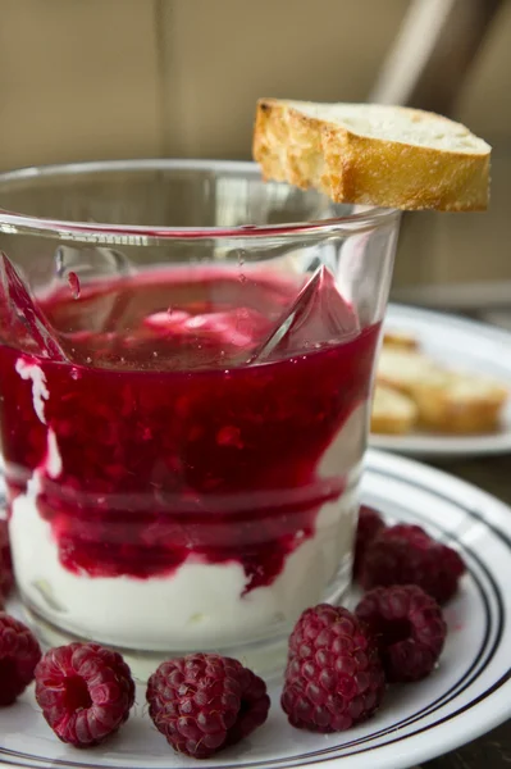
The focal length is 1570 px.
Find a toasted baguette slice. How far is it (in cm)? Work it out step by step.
Position in the image: (373, 155)
Opposite edges: (255, 132), (488, 176)
Span in the image = √((488 − 255)² + (176 − 132)²) = 237 px
Physical span ≈ 4.5 cm
Depth = focal length × physical span ÷ span in the image = 1570 × 4.5 ÷ 237 = 29.8 cm
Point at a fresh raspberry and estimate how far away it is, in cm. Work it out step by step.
Position in the image: (332, 672)
Opposite edges: (328, 731), (334, 606)
Span in the image = √((334 − 328)² + (731 − 606)²) = 125 px
Physical span ≈ 2.3 cm
Depth = focal length × physical span ÷ span in the image = 1570 × 2.3 ÷ 125 = 28.9 cm
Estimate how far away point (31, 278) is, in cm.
29.9
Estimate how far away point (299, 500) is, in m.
0.302
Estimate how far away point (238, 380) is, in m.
0.286
